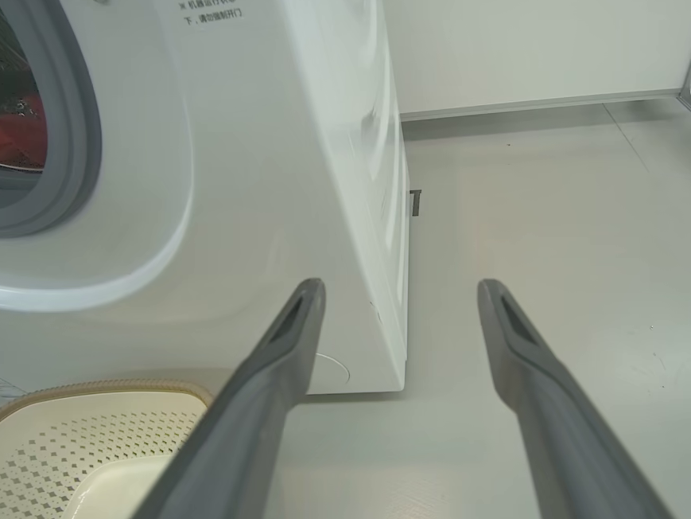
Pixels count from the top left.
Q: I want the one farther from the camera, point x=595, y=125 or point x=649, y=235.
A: point x=595, y=125
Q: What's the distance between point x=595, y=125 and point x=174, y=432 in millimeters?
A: 962
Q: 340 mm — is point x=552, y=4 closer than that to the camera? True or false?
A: False
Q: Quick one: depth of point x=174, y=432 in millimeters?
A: 454
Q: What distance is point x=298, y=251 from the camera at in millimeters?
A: 305
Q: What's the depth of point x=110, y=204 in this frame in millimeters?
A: 313
